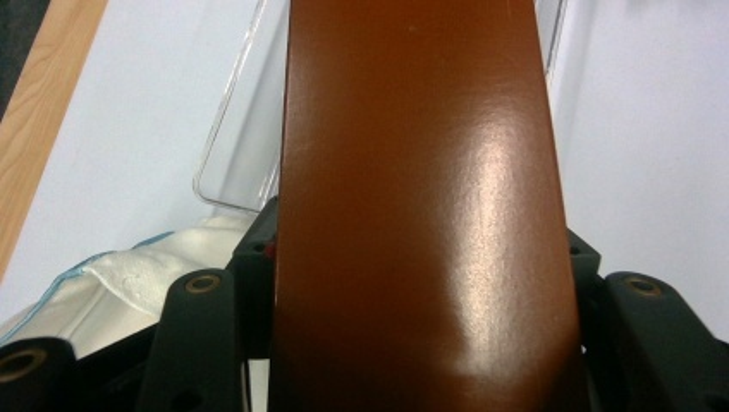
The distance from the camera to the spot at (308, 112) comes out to 8 centimeters.
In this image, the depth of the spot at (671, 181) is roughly 22 centimeters.
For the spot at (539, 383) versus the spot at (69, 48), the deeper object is the spot at (69, 48).
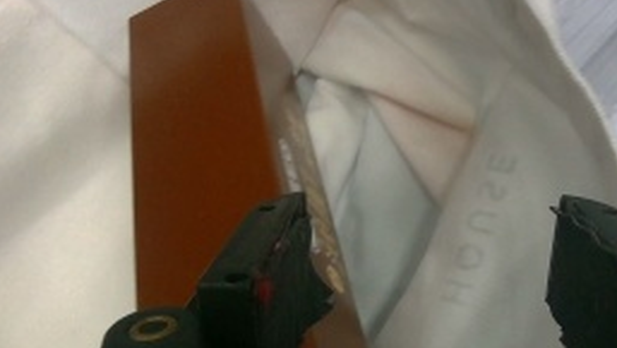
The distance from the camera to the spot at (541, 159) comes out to 16 centimeters.
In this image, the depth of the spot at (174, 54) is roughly 20 centimeters.
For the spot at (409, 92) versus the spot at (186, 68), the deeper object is the spot at (409, 92).
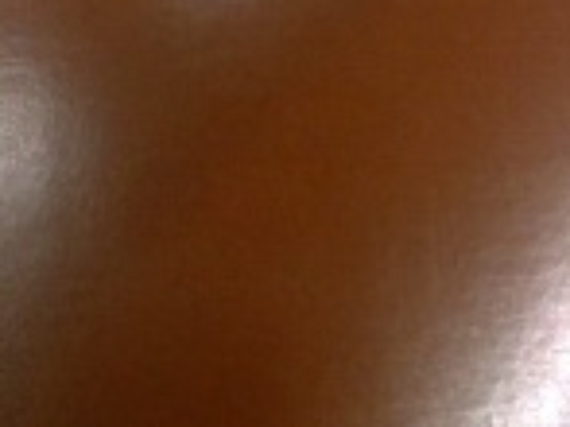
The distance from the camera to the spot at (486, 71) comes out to 8 centimeters.
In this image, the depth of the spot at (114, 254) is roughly 7 centimeters.
